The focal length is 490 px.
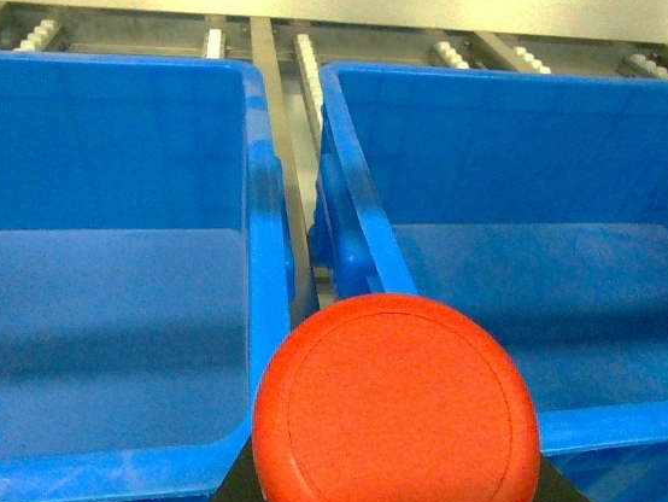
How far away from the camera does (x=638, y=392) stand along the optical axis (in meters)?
0.384

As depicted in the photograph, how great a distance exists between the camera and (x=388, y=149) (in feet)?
1.420

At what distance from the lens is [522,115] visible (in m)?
0.433

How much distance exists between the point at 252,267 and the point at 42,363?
0.767 feet

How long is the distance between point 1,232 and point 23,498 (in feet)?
1.258

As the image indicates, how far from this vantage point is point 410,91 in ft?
1.313

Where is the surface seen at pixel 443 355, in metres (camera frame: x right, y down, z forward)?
(0.015, 0.014, 0.065)

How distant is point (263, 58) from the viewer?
31.47 inches

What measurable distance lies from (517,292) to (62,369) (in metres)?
0.387

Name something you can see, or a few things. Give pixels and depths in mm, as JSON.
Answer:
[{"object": "red button", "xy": [396, 428], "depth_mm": 60}]

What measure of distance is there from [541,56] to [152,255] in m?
0.998

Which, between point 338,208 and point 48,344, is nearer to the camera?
point 338,208

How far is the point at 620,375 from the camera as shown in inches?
15.59

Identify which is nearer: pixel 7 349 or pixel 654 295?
pixel 7 349

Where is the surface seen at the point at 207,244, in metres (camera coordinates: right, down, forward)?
(-0.113, -0.005, 0.442)

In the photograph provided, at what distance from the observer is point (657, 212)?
54.2 centimetres

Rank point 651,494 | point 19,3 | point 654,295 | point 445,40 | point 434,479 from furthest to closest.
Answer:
1. point 445,40
2. point 19,3
3. point 654,295
4. point 651,494
5. point 434,479

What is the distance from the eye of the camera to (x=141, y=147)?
0.393 m
